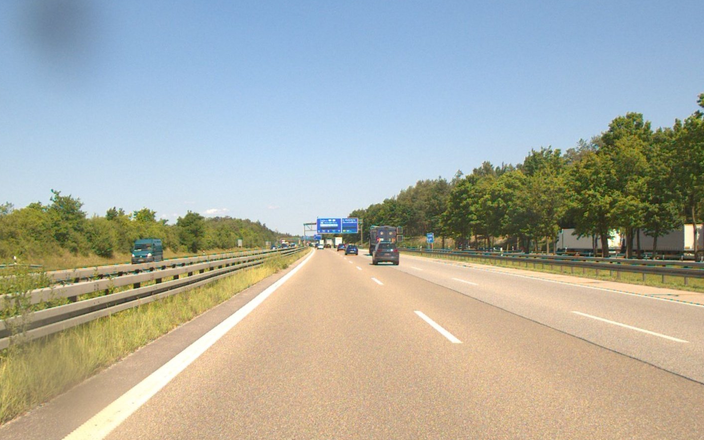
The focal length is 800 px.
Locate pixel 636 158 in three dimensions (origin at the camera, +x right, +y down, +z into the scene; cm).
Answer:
(2374, -491, 6704)

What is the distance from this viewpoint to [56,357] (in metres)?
8.41

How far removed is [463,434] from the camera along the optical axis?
21.1ft

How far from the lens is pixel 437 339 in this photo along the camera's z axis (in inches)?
494

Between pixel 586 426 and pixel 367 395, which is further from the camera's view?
pixel 367 395

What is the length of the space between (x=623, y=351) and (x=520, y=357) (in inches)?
64.2

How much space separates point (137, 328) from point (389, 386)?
4736 millimetres

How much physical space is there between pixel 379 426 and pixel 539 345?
595 centimetres

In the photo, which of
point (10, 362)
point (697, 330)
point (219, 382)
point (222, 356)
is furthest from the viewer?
point (697, 330)

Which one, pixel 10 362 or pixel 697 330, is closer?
pixel 10 362

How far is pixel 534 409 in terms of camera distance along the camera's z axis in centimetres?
731

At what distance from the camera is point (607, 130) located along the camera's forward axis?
70534mm

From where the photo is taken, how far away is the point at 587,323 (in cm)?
1517

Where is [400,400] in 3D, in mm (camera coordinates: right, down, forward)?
(469, 1657, 7691)

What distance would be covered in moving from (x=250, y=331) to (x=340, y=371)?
14.4 feet

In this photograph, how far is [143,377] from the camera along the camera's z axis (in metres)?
8.95

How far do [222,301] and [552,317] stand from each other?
828 centimetres

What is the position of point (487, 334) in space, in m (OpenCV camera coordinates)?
(2.28, 1.84, 13.43)

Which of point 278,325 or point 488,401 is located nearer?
point 488,401

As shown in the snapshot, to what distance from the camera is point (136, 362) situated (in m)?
10.0

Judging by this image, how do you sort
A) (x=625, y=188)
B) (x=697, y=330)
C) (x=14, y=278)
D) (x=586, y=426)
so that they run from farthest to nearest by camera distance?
(x=625, y=188) → (x=697, y=330) → (x=14, y=278) → (x=586, y=426)

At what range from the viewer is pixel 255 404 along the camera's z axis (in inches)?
293

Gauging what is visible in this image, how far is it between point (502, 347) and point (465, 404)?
4.26m
